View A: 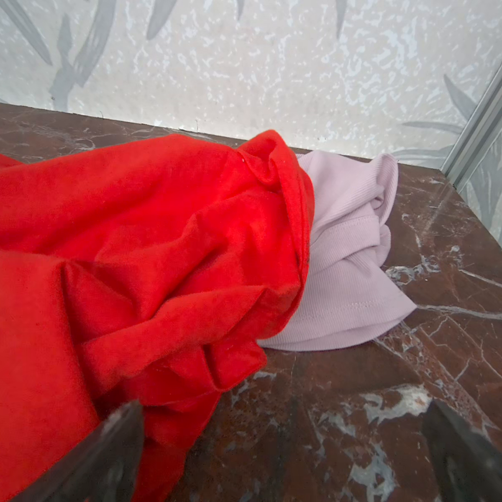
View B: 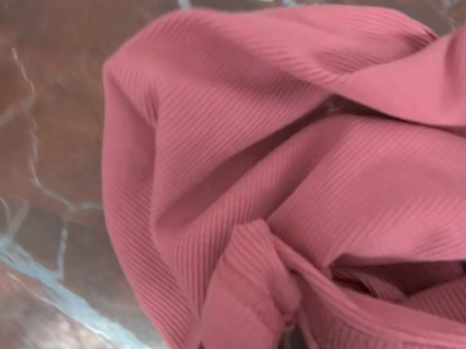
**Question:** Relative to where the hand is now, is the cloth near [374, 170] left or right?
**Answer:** right

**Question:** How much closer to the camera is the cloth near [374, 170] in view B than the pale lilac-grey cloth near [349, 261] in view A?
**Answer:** 4.8 inches

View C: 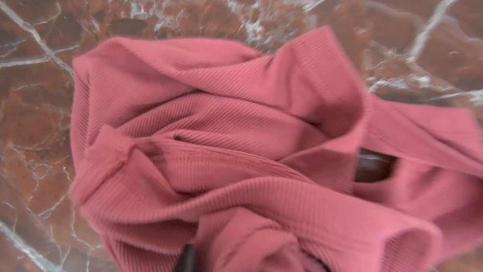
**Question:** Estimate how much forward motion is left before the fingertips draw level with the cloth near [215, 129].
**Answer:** 2.1 inches

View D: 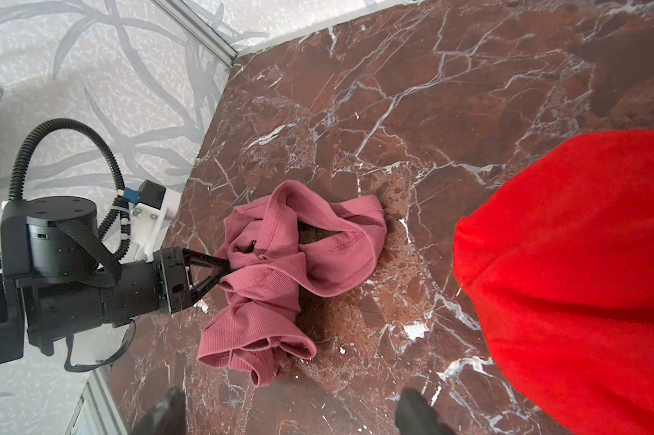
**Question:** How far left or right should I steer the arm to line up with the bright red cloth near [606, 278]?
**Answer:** 6.5 inches right

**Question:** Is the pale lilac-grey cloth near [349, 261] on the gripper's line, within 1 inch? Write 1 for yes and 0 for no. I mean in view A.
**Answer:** 0

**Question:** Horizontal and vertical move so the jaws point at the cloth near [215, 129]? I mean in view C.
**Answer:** 0.1 inches left; 1.3 inches up

